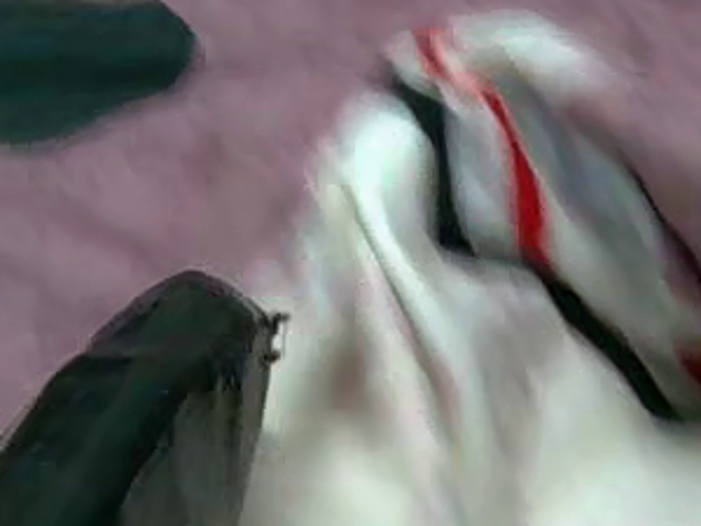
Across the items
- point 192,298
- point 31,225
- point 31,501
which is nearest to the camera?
point 31,501

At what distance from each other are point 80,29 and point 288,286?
0.209 m

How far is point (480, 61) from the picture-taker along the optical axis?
17.8 centimetres

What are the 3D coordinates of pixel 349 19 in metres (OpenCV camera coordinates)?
(0.001, -0.085, 0.342)

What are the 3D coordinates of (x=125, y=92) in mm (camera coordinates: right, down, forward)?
(-64, -49, 293)

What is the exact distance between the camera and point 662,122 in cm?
16.2

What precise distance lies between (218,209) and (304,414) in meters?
0.138

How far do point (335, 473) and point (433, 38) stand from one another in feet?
0.309

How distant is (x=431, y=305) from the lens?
0.152 meters

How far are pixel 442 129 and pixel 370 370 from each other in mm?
52

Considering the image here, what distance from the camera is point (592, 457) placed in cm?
17.0

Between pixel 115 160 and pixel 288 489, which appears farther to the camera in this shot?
pixel 115 160

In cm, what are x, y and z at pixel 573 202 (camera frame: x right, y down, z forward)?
(4.1, -1.1, 17.1)

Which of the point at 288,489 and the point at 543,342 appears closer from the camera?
the point at 288,489

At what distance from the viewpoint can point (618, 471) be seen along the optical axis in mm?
170

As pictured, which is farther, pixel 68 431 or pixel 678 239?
pixel 678 239

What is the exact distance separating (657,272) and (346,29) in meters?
0.192

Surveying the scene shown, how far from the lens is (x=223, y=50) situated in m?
0.317

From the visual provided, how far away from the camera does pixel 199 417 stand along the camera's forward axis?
0.081 m

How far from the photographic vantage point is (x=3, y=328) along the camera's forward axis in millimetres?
218

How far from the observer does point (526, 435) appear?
0.161 m

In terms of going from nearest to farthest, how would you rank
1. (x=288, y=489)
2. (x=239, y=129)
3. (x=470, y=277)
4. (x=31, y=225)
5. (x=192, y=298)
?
1. (x=192, y=298)
2. (x=288, y=489)
3. (x=470, y=277)
4. (x=31, y=225)
5. (x=239, y=129)
